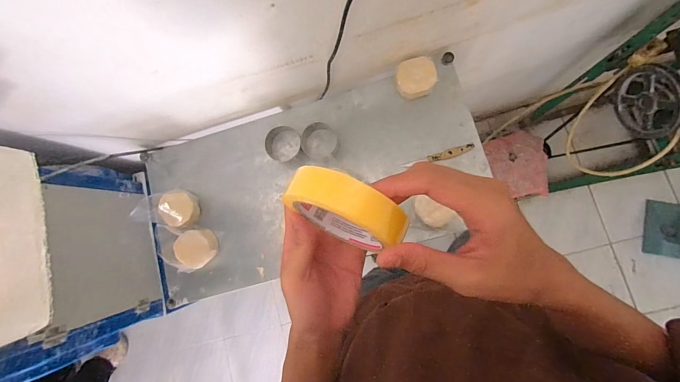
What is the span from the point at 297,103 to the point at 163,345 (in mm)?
1491

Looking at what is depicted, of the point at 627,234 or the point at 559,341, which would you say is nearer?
the point at 559,341

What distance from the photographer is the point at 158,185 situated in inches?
31.10

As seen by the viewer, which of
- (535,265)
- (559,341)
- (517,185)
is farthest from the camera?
(517,185)

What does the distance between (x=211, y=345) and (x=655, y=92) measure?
1897 mm

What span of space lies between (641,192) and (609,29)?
793 millimetres

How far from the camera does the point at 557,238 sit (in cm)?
132.5

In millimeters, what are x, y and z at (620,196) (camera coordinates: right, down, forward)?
(1176, 21, 1270)

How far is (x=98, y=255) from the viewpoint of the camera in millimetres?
678

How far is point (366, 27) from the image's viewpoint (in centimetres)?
53.9

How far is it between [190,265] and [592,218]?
1.556 metres

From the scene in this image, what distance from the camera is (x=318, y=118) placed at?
0.726 meters

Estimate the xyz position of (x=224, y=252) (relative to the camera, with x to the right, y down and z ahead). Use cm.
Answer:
(-27.9, 14.7, 73.5)

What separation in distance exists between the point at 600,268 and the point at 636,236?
18.8cm

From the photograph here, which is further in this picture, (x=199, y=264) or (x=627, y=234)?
(x=627, y=234)

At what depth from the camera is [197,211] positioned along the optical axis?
0.727 metres

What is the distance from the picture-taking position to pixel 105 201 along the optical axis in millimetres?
733

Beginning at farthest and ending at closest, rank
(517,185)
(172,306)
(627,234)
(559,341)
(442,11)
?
1. (627,234)
2. (517,185)
3. (172,306)
4. (442,11)
5. (559,341)

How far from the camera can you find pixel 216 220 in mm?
740

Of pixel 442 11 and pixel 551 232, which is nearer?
pixel 442 11

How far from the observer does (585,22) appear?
71.6 cm

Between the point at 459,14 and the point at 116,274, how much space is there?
91.9cm

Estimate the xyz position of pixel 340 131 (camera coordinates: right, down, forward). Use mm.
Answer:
(2, -141, 721)
